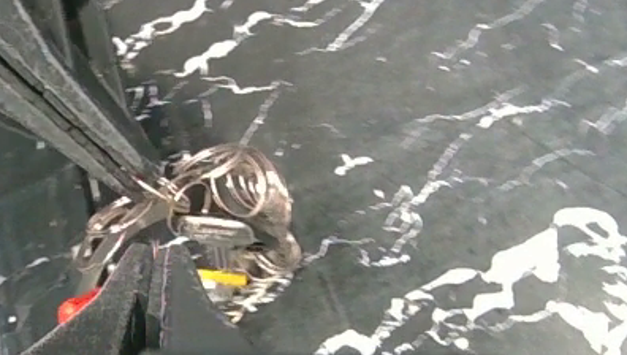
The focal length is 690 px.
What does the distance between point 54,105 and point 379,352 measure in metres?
0.175

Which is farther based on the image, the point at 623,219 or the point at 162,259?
the point at 623,219

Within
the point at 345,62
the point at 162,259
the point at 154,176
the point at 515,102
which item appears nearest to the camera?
the point at 162,259

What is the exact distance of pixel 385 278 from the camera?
30.1 cm

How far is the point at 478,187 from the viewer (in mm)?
305

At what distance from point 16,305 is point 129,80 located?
0.138 meters

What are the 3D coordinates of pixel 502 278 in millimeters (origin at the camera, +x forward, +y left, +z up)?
(289, -73, -40)

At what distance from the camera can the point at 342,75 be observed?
342 millimetres

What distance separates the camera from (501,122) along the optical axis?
1.025 feet

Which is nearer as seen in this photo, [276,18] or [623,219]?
[623,219]

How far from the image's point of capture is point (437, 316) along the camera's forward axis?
291 mm

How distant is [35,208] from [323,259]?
170mm

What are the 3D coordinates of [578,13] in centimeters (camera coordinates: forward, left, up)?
(32.1, -11.2, 7.1)

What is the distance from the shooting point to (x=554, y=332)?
0.278 metres

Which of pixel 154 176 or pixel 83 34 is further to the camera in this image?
pixel 83 34

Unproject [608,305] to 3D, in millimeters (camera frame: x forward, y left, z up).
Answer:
(277, -107, -47)

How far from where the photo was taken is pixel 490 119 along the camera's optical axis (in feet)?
1.032

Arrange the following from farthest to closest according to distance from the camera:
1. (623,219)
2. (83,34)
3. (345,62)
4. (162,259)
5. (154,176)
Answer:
(345,62), (623,219), (83,34), (154,176), (162,259)

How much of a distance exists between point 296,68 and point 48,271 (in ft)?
0.552

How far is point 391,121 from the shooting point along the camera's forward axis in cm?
32.6

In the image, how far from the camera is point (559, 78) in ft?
1.028
